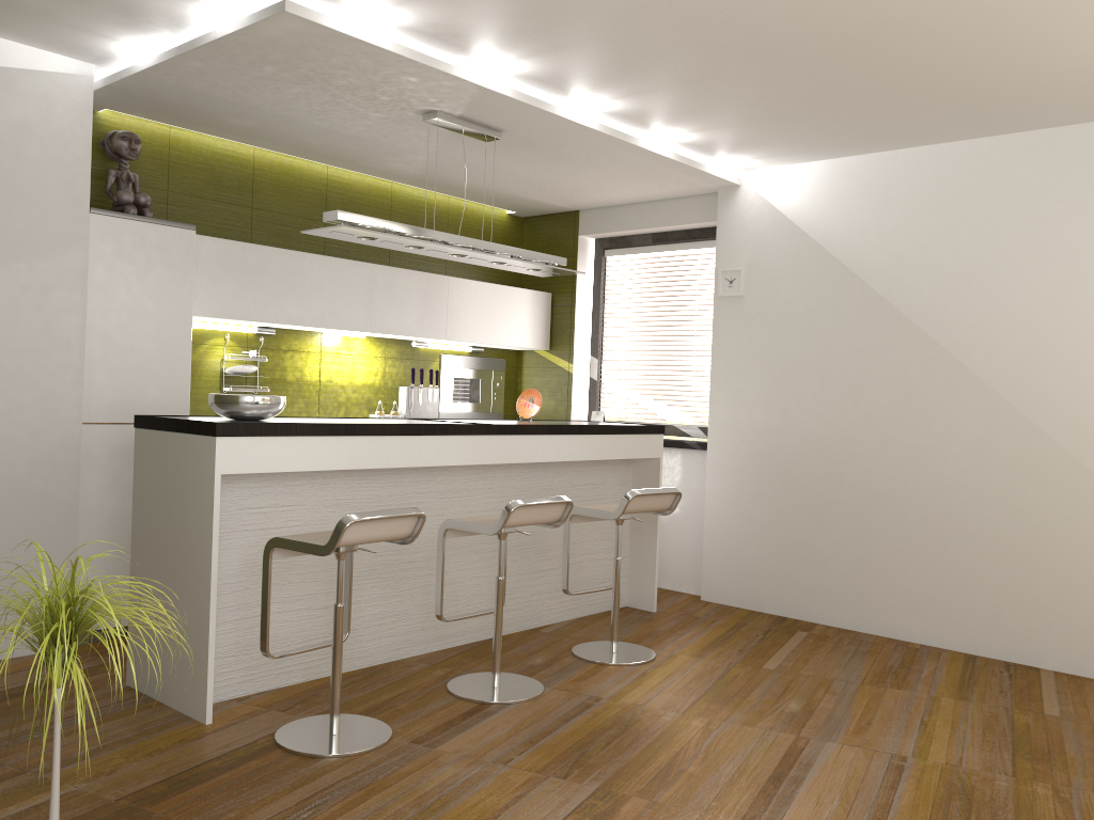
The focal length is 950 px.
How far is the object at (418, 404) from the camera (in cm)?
650.5
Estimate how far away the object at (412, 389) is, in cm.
639.7
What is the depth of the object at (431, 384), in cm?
652.3
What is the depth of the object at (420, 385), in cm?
645.6
